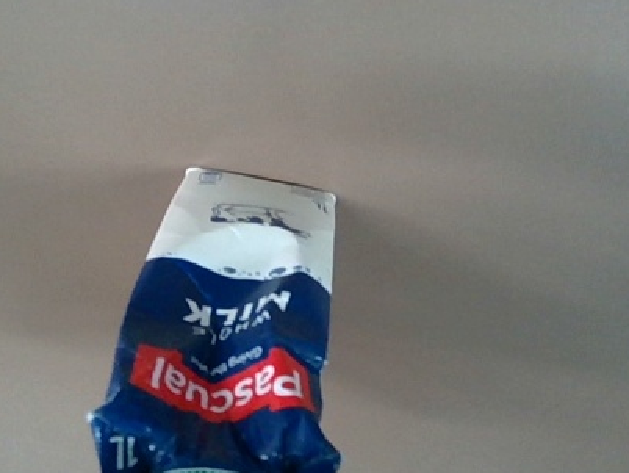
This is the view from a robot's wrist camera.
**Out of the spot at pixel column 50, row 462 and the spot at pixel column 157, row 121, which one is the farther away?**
Farther: the spot at pixel column 50, row 462

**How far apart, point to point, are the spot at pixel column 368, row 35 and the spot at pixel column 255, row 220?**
approx 0.100 m

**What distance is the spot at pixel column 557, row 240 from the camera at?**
Close to 0.313 m.

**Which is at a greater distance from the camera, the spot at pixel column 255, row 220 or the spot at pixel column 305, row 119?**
It's the spot at pixel column 305, row 119.

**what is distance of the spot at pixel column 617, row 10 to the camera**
About 0.272 m.

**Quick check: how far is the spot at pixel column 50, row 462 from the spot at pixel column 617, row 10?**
0.402 m or so.

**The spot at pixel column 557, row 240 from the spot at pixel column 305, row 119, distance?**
Just about 0.138 m.

